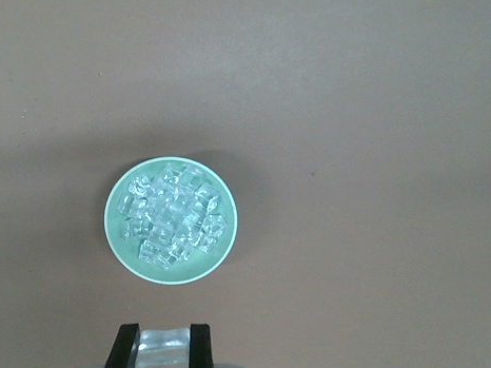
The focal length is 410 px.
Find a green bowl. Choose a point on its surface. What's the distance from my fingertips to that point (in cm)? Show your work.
Where the fingertips would meet: at (164, 346), depth ≈ 16.4 cm
Green bowl: at (201, 264), depth ≈ 43.7 cm
Ahead = object depth - fingertip depth = 43.7 - 16.4 = 27.3 cm
Right of the fingertips ≈ 2.2 cm
Down from the fingertips ≈ 1.1 cm
Total distance = sqrt(ahead^2 + right^2 + down^2) = sqrt(27.3^2 + 2.2^2 + 1.1^2) = 27.4 cm
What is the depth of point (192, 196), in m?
0.43
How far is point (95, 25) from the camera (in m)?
0.42
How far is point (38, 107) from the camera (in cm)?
43.5
